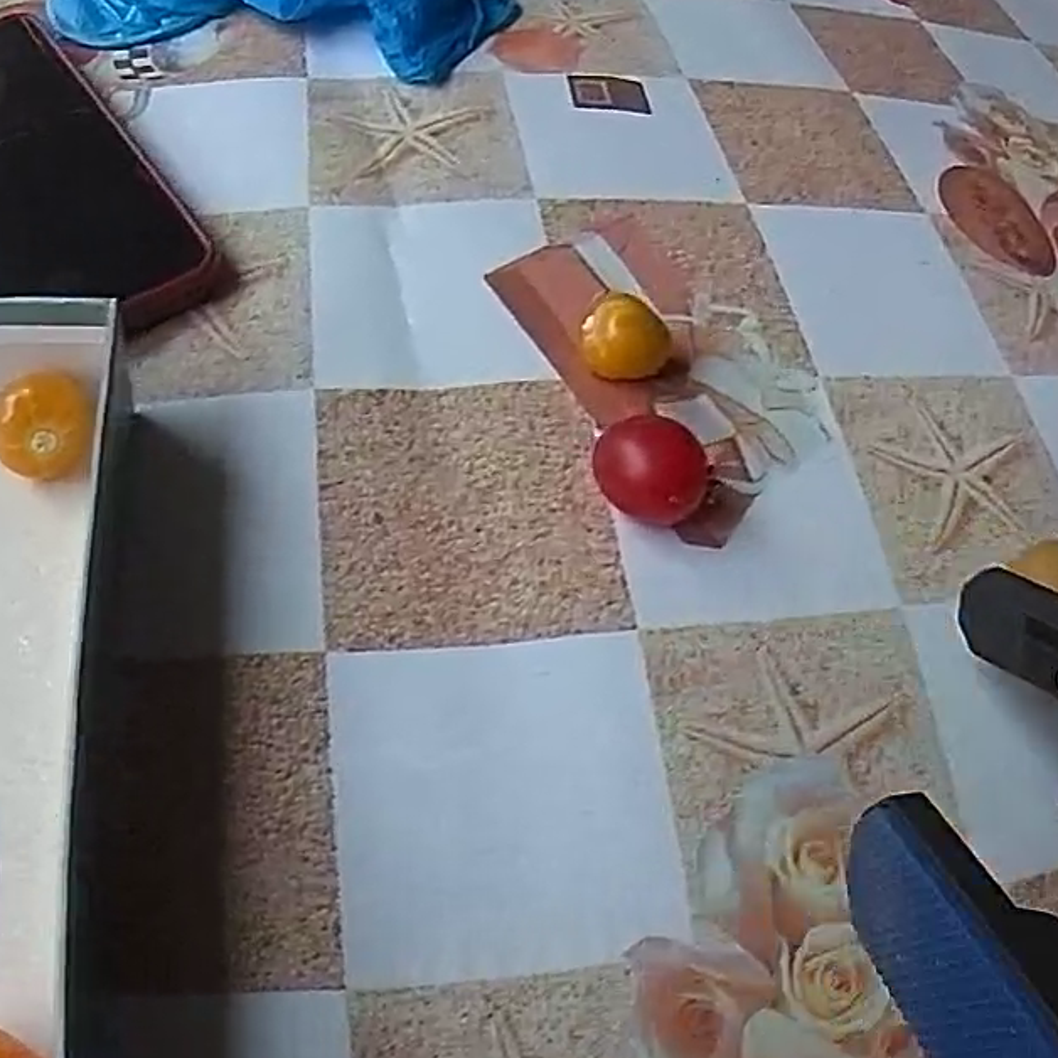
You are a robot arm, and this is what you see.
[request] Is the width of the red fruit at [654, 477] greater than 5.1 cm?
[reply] no
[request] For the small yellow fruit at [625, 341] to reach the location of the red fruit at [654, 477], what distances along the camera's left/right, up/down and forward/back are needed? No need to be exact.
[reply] right: 0 cm, down: 3 cm, back: 2 cm
